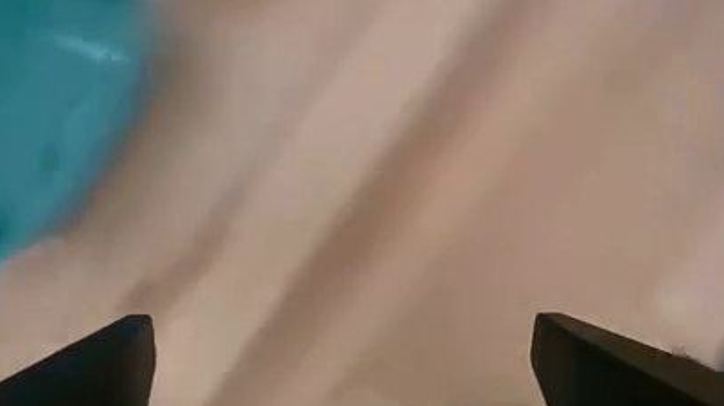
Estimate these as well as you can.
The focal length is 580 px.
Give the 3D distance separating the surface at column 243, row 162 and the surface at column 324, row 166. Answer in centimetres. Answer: 3.7 cm
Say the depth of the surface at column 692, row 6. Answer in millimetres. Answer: 283 mm
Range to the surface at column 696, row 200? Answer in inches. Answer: 11.3 in
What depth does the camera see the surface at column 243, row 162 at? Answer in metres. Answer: 0.264 m
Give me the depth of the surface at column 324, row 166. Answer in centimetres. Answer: 26.8 cm
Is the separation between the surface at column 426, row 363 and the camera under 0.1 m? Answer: no
